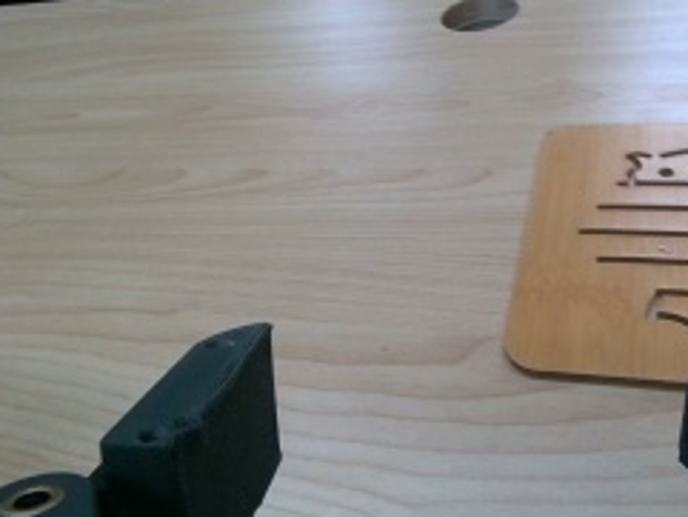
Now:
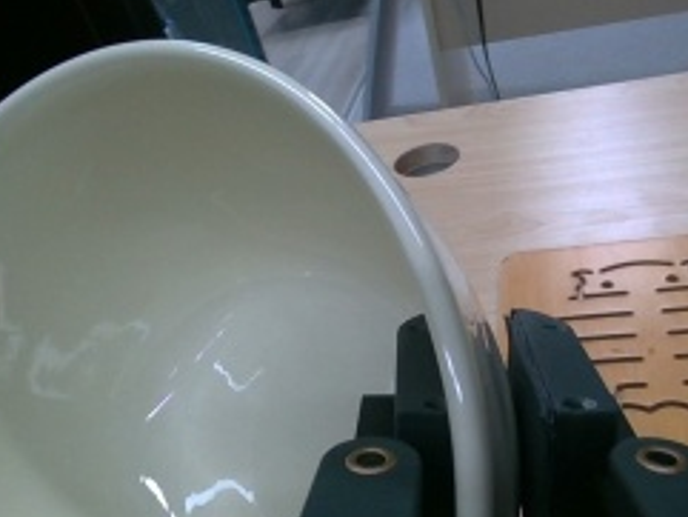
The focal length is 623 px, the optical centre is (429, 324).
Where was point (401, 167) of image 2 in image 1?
[450, 20]
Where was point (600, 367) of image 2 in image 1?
[642, 266]
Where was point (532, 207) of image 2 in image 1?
[593, 75]
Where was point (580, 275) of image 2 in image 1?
[636, 158]
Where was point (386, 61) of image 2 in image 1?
out of view
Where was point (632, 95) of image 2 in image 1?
out of view
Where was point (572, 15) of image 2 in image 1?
out of view
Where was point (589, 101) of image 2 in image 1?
out of view
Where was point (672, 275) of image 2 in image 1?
out of view
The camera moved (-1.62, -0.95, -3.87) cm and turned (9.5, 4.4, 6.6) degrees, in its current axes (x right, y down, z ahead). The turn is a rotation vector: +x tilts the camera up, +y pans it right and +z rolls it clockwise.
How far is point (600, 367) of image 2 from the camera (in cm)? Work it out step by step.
In image 1: (642, 266)
Lens distortion: small
Without the rotation = (642, 266) rotated by (-9.5, -4.4, -6.6) degrees = (587, 349)
Disparity in y = 349 - 367 = -18 px
Pixels from centre = 349 - 324 = 25 px
Depth = (focal length * move down - pixels from centre * move ahead) / disparity = (623 * (-0.95) - 25 * (-3.87)) / (-18) = (-591.85 - (-96.75)) / (-18) = -495.1 / (-18) = 27.5 cm
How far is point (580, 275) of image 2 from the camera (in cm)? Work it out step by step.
In image 1: (636, 158)
Lens distortion: small
Without the rotation = (636, 158) rotated by (-9.5, -4.4, -6.6) degrees = (565, 248)
Disparity in y = 248 - 275 = -27 px
Pixels from centre = 248 - 324 = -76 px
Depth = (focal length * move down - pixels from centre * move ahead) / disparity = (623 * (-0.95) - (-76) * (-3.87)) / (-27) = (-591.85 - 294.12) / (-27) = -885.97 / (-27) = 32.8 cm
